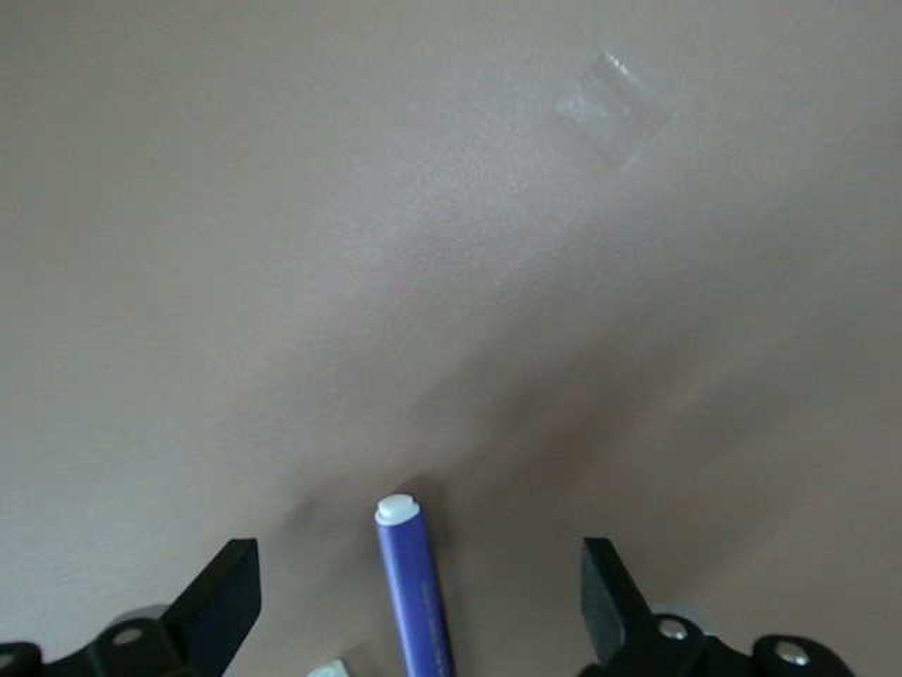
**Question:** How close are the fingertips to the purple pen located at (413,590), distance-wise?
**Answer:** 1.7 centimetres

